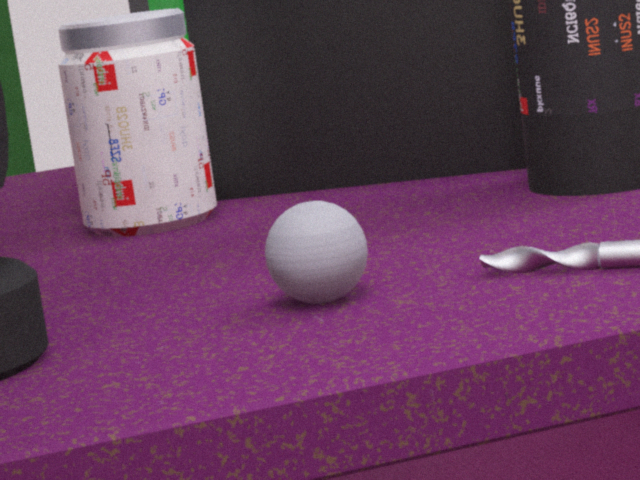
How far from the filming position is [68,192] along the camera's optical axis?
1.003 meters

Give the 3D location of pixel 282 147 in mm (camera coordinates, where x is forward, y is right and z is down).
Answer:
(878, -21, -52)

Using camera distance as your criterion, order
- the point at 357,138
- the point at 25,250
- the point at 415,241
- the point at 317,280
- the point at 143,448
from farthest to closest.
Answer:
the point at 357,138 > the point at 25,250 > the point at 415,241 > the point at 317,280 > the point at 143,448

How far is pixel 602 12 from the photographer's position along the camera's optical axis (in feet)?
2.424

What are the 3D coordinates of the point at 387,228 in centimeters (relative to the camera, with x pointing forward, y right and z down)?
(74.2, 3.2, -0.5)

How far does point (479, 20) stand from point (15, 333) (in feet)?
1.261

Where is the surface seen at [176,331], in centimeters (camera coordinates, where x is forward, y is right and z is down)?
(59.3, -5.5, 3.5)

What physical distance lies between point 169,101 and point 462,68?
16.7 centimetres

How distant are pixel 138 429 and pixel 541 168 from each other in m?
0.351

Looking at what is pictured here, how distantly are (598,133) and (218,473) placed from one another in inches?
13.23

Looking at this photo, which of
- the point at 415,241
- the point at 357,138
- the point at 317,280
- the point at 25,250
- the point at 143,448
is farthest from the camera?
the point at 357,138

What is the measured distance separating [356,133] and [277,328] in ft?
1.015

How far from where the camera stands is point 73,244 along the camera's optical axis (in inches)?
31.92

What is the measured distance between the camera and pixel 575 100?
2.461 ft

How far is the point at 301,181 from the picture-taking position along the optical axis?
2.890ft

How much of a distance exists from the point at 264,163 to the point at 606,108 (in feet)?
0.711

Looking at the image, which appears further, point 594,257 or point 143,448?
point 594,257

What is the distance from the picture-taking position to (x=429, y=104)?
0.862 meters

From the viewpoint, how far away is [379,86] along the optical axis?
0.863 m

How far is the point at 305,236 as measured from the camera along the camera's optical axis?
1.928 feet

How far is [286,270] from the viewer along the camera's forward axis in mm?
591

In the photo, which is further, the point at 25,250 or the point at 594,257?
the point at 25,250

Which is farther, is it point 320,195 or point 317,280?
point 320,195
